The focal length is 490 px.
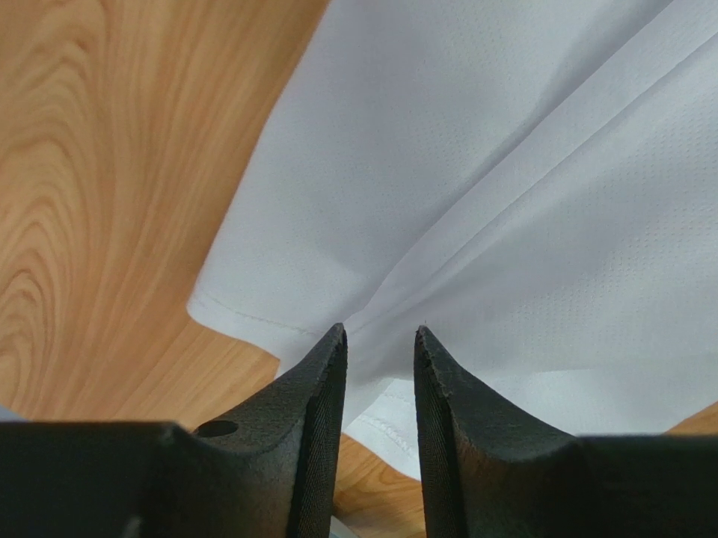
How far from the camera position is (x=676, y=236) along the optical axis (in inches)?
5.23

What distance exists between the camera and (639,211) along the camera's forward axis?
5.25 inches

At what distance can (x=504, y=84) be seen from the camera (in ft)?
0.419

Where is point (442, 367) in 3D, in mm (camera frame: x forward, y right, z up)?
(104, 18, -21)

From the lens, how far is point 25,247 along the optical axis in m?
0.230

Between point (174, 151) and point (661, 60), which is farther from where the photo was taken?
point (174, 151)

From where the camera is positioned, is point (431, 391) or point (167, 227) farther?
point (167, 227)

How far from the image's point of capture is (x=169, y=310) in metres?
0.228

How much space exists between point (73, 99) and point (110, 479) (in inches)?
7.12

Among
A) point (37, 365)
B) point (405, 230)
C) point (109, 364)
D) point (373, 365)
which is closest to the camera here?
point (405, 230)

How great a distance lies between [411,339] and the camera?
0.173 meters

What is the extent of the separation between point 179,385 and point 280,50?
0.622 ft

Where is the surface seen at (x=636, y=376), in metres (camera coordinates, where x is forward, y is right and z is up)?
(0.170, 0.100, -0.039)

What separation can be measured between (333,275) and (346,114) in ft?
0.199

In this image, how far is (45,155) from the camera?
19.3 cm

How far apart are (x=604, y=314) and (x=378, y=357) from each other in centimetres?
8.0

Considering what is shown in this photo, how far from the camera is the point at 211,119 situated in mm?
162
